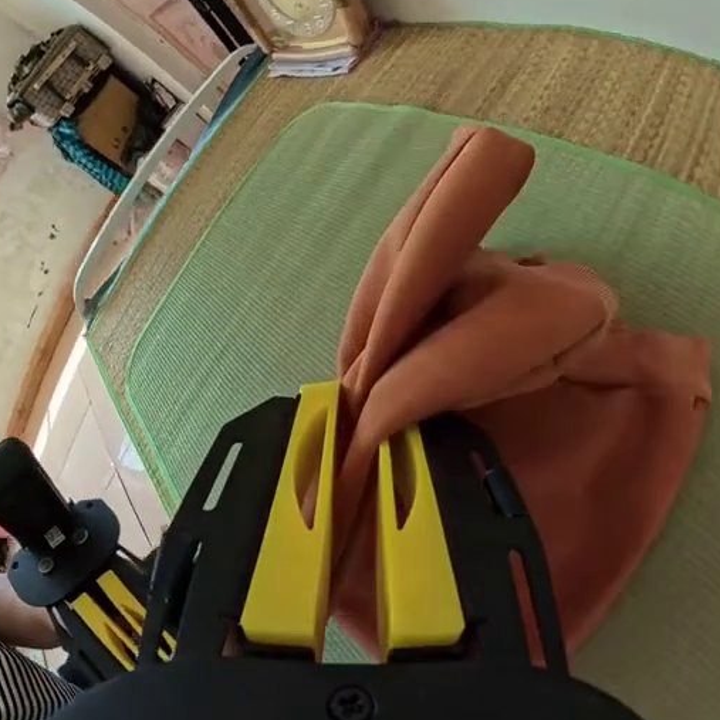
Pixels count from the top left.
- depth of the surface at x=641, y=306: 0.341 metres
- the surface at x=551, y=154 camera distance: 0.434 metres
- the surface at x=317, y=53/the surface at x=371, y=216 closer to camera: The surface at x=371, y=216
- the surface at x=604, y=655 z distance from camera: 0.246 metres
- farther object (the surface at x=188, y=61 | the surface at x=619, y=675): The surface at x=188, y=61
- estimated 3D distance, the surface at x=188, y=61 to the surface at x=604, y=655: 2.391 metres
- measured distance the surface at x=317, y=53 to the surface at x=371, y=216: 0.548 metres
